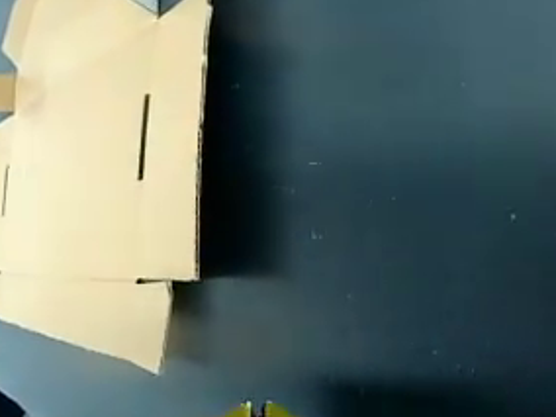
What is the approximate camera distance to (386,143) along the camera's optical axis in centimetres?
12.8

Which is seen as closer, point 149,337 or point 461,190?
point 461,190

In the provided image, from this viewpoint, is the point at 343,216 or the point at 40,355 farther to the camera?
the point at 40,355

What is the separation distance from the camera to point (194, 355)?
0.527ft

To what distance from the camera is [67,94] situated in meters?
0.245

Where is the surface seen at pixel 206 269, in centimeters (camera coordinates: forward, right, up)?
(16.1, -2.8, -2.4)

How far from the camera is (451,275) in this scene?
112mm

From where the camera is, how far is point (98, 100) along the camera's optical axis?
0.220 m

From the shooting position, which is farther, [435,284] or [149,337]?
[149,337]

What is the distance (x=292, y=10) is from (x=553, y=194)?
116mm

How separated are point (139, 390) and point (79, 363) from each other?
59 mm

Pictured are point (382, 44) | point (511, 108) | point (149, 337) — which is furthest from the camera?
point (149, 337)

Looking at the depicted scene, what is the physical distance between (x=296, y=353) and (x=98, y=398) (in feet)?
0.440

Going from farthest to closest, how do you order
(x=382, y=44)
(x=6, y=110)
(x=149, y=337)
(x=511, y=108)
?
(x=6, y=110), (x=149, y=337), (x=382, y=44), (x=511, y=108)

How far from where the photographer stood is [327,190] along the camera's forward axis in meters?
0.137

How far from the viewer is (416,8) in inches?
4.94

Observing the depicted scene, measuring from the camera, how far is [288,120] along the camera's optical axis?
14.8 centimetres

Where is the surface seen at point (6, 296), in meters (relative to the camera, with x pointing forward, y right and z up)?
(0.265, -0.210, -0.062)

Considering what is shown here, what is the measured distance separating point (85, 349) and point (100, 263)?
5.3 cm

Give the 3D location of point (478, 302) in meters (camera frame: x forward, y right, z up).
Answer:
(0.107, 0.058, -0.025)

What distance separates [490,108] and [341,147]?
5.1cm

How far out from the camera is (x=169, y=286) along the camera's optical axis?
15.4cm

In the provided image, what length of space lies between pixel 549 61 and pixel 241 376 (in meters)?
0.154
